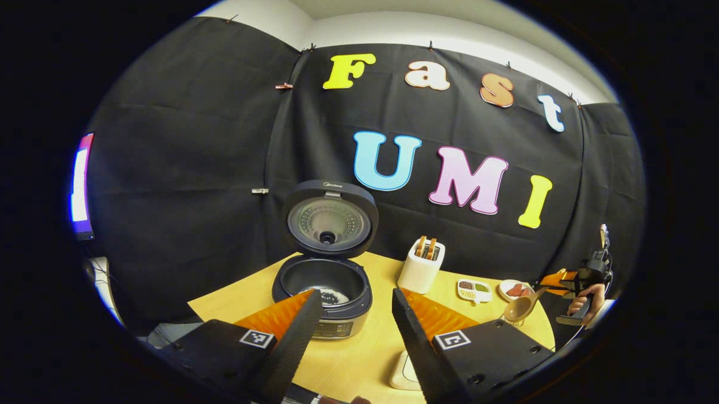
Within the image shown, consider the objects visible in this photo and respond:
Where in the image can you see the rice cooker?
(325, 284)

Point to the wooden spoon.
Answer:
(520, 308)

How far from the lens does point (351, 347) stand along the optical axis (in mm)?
341

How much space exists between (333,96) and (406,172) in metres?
0.651

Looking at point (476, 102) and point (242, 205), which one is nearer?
point (476, 102)

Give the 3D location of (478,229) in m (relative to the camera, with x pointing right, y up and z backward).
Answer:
(0.583, -0.151, -0.817)

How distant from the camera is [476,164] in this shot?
0.788 meters

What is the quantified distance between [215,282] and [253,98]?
1.196 meters

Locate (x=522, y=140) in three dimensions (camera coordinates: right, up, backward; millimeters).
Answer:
(819, 358, -666)

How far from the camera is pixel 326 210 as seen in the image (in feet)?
1.485

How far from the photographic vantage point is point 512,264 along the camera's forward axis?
0.749 meters

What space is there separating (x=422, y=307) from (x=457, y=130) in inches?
36.85

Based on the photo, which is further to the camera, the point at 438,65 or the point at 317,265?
the point at 438,65

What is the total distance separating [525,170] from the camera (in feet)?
2.249

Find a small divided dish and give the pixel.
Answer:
(474, 290)

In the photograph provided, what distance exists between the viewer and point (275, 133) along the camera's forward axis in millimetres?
1025

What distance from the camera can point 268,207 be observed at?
1.080 meters

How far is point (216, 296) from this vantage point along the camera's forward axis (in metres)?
0.391

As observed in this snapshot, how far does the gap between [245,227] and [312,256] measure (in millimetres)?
700

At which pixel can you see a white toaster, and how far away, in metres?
[421,267], 0.605 metres

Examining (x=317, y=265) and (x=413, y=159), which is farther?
(x=413, y=159)
